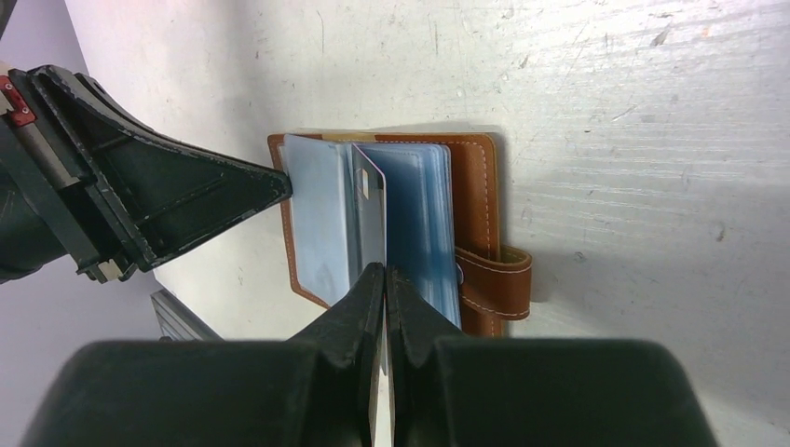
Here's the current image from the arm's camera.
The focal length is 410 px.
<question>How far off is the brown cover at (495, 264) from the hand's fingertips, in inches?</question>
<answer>Distance is 1.6 in.</answer>
